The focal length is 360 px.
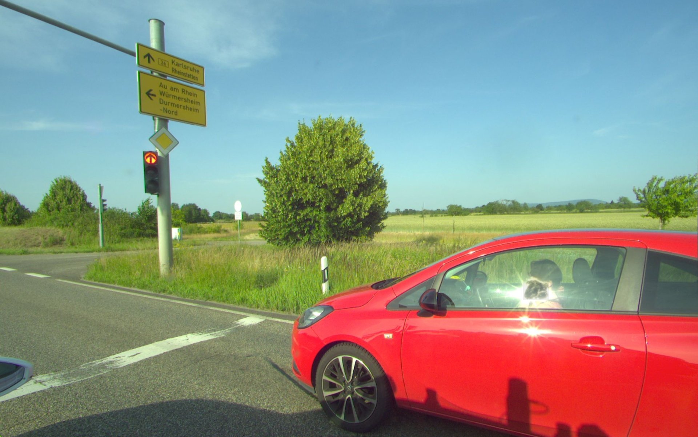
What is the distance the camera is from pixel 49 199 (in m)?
38.0

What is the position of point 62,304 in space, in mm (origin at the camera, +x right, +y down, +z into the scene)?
(-5662, 1497, 7043)

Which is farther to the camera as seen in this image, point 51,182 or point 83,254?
point 51,182

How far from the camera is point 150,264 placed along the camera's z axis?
1015 cm

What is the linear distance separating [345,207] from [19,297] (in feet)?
39.9

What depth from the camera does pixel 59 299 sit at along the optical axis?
7449mm

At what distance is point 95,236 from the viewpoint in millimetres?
26175

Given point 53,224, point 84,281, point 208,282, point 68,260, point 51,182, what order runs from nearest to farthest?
point 208,282
point 84,281
point 68,260
point 53,224
point 51,182

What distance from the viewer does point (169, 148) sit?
406 inches

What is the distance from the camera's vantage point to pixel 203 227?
219ft

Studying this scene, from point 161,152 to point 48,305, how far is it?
464 centimetres

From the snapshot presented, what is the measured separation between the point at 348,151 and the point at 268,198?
16.5ft

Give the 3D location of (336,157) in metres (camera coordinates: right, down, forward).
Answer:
(-0.63, -3.22, 17.83)

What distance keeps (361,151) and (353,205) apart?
300 centimetres

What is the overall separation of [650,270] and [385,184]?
17.7m

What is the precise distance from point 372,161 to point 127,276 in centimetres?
1252

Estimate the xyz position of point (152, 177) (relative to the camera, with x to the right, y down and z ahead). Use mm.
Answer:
(-5463, -1260, 9913)

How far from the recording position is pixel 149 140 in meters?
9.66

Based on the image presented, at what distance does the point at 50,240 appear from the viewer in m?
24.9

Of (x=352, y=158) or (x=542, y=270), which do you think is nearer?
(x=542, y=270)

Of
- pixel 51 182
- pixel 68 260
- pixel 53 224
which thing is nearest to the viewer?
pixel 68 260

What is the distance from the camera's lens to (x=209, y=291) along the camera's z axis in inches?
312

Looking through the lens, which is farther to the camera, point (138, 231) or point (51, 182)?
point (51, 182)
